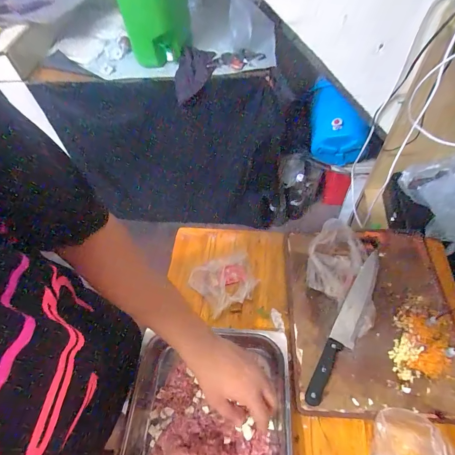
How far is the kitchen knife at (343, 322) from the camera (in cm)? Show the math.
Opposite edges: (377, 253), (313, 406)
Physical size parallel to the image plane ≈ 31.4 cm
Apparent size = √((377 - 313)² + (406 - 253)²) = 166 px
Focal length ≈ 290 px
Depth = focal length × physical size / apparent size = 290 × 31.4 / 166 = 54.9 cm
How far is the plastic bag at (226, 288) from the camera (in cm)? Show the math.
Opposite edges: (188, 283), (247, 254)
Physical size parallel to the image plane ≈ 14.4 cm
Apparent size = √((247 - 188)² + (283 - 254)²) = 66 px
Depth = focal length × physical size / apparent size = 290 × 14.4 / 66 = 63.3 cm
